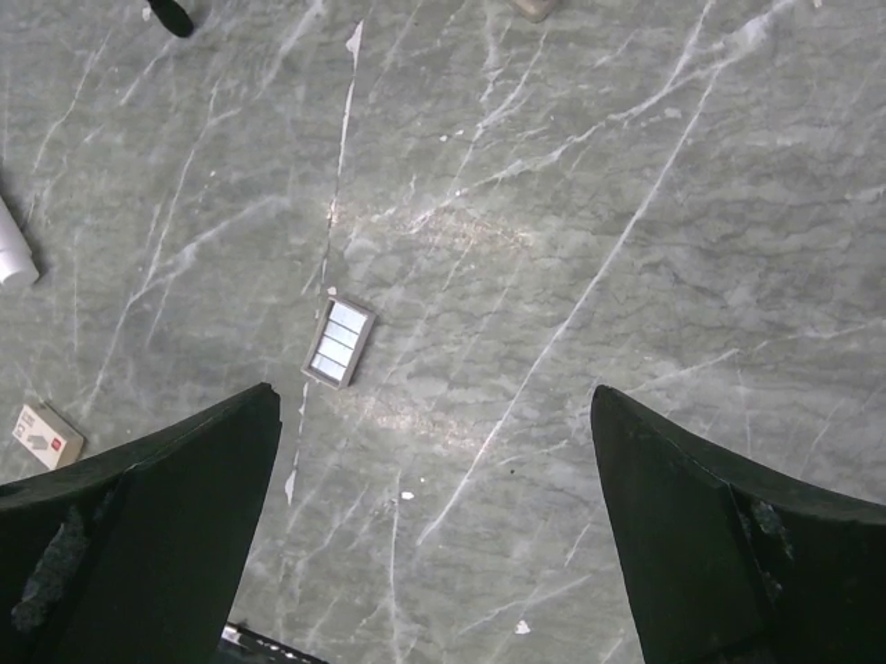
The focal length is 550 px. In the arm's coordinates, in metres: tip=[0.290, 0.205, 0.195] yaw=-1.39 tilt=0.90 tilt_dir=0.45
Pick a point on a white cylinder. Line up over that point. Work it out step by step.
White cylinder: pixel (20, 273)
Going straight down, the gripper lands at: (545, 353)
Offset right in the picture: about -0.404 m
Offset up in the picture: about 0.057 m
Picture right, in the arm's axes = (cos(yaw), sin(yaw)) = (cos(-1.39), sin(-1.39)) = (0.180, -0.984)
Picture up, in the arm's axes = (-sin(yaw), cos(yaw)) = (0.984, 0.180)
Move = offset right * picture right + offset up * picture up = -0.404 * (0.180, -0.984) + 0.057 * (0.984, 0.180) = (-0.017, 0.408) m
New position = tip + move = (0.290, 0.205) + (-0.017, 0.408) = (0.273, 0.613) m
Length of the move = sqrt((-0.017)^2 + 0.408^2) = 0.408 m
Already lined up (within 0.02 m)? 0.408 >= 0.02, so no
